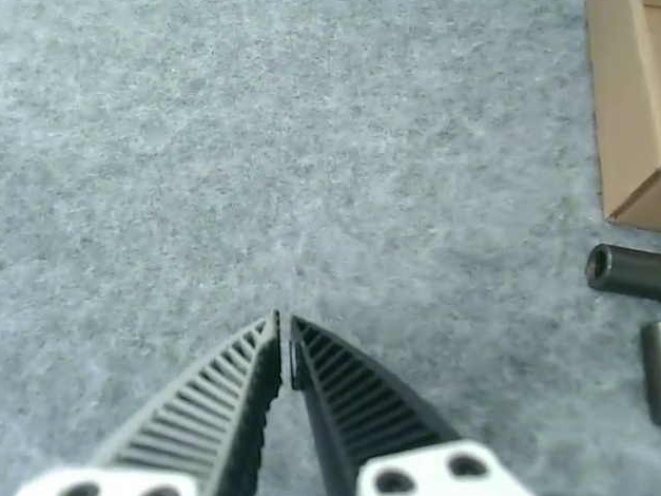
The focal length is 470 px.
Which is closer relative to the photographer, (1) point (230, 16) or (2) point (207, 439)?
(2) point (207, 439)

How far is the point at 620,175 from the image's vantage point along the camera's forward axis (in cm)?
19.3

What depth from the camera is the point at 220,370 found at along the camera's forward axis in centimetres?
10.5

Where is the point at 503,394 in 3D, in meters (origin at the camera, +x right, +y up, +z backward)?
(0.061, -0.051, -0.167)

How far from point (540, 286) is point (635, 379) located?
4.4 cm

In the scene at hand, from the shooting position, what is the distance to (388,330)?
17.8cm

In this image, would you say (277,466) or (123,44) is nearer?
(277,466)

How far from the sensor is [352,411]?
0.093 metres

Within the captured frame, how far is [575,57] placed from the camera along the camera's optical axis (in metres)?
0.239

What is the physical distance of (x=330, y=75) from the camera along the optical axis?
24.1cm

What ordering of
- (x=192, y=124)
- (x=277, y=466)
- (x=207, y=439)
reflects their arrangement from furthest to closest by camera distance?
(x=192, y=124) → (x=277, y=466) → (x=207, y=439)

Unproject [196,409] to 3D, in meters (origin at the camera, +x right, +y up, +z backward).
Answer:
(-0.026, -0.031, -0.091)

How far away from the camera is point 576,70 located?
0.235 meters

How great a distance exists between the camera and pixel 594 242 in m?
0.193

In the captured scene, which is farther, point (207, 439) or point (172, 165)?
point (172, 165)

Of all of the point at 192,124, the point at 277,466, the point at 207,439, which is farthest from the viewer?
the point at 192,124

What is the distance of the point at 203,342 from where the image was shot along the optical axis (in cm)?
17.8

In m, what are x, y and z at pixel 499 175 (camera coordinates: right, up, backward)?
(0.074, 0.032, -0.210)

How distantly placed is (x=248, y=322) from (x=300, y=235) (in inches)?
1.65

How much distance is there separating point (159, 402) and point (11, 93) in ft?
0.733

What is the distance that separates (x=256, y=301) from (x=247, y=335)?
0.066 metres

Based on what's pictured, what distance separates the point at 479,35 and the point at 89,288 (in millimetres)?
223
